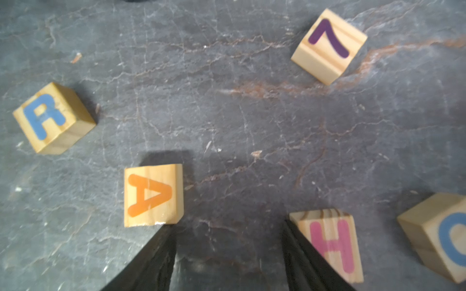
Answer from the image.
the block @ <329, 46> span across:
3.0 centimetres
